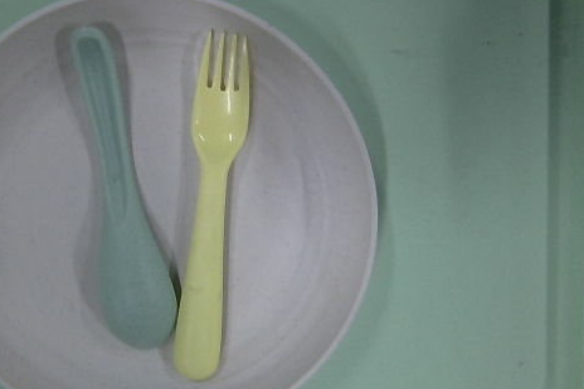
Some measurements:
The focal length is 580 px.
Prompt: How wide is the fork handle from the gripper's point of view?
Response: 17 mm

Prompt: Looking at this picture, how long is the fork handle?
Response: 103 mm

